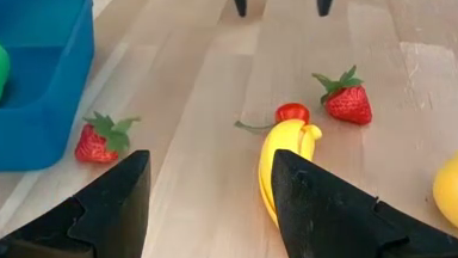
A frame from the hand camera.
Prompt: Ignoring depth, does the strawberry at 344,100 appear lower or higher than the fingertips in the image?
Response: Higher.

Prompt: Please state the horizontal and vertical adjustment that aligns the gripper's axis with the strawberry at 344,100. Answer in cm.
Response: Right by 11.6 cm; down by 4.6 cm.

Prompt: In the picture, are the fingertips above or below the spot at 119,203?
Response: Above.

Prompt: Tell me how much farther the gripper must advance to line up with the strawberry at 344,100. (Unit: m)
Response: 0.181 m.

